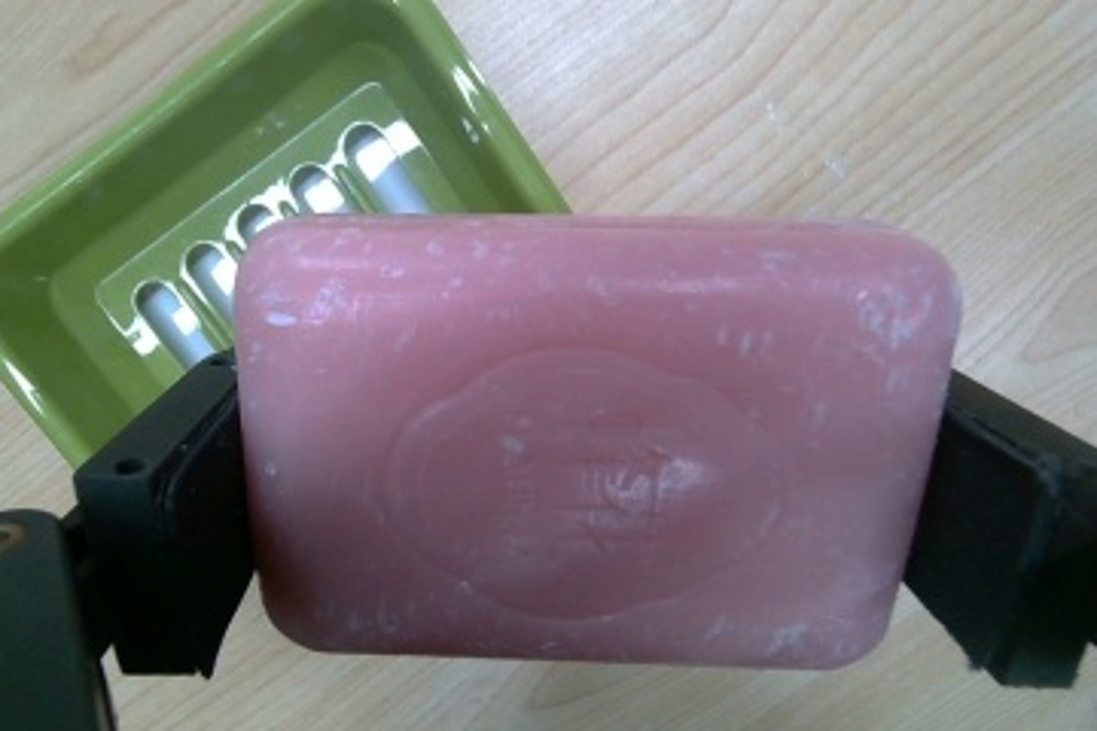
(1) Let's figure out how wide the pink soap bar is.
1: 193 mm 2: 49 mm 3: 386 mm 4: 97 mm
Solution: 2: 49 mm
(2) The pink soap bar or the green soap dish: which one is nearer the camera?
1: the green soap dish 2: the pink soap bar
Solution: 2: the pink soap bar
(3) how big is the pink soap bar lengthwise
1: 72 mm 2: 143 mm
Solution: 1: 72 mm
